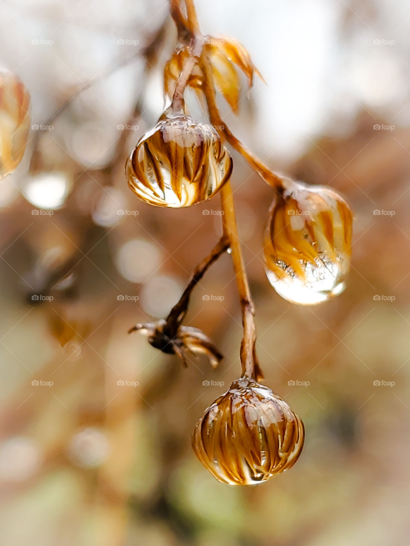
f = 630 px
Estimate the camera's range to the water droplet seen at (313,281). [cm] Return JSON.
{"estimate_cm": 4}
